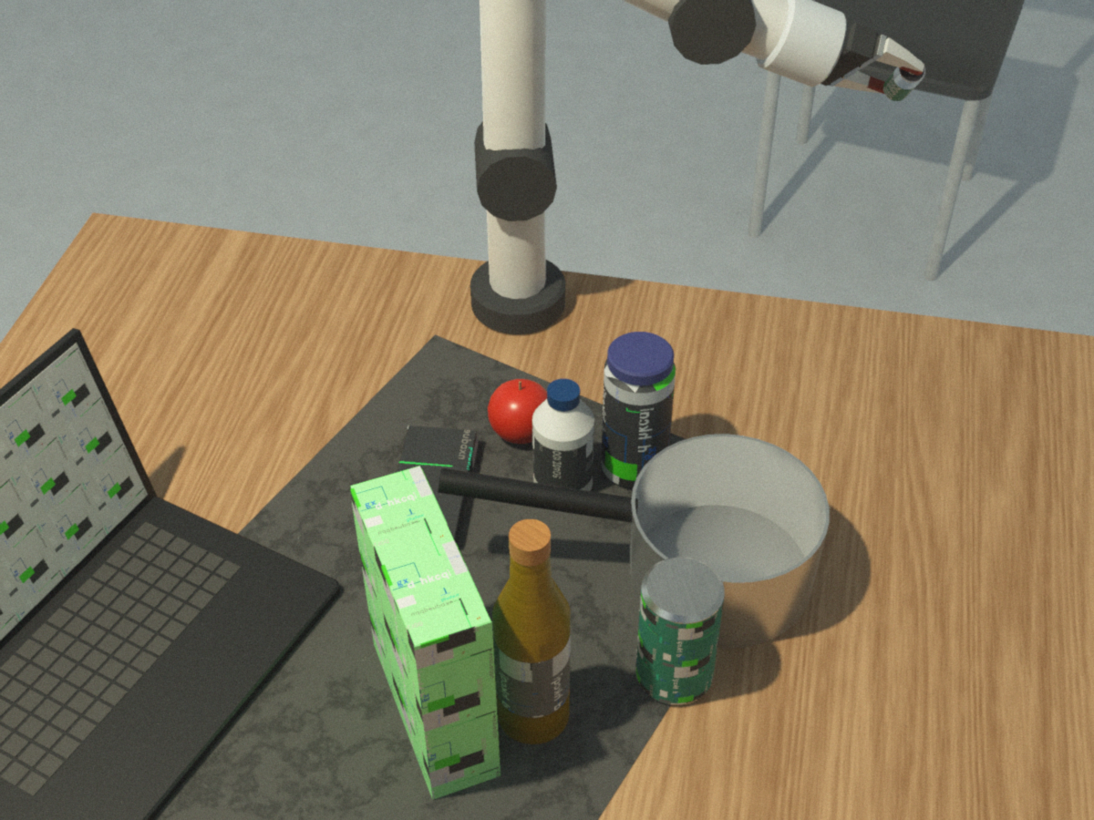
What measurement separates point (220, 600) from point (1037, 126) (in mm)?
2660

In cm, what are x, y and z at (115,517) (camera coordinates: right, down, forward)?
(-39.7, 9.9, 129.1)

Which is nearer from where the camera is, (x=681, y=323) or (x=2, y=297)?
(x=681, y=323)

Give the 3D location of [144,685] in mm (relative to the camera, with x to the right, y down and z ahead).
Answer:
(-339, 232, 1181)

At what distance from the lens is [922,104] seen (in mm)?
3380

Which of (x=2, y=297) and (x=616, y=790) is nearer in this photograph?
(x=616, y=790)

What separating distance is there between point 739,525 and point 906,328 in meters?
0.350

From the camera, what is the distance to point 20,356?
1.490m

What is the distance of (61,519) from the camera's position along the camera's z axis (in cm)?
123.5

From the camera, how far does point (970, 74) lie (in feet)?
8.593

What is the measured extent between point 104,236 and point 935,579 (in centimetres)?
100.7

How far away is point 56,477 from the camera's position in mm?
1220

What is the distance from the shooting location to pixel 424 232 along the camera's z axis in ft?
9.954

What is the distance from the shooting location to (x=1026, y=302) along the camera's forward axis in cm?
286.0

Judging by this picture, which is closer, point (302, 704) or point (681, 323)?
point (302, 704)

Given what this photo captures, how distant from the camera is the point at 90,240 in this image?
5.349ft

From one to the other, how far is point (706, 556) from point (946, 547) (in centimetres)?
22.4
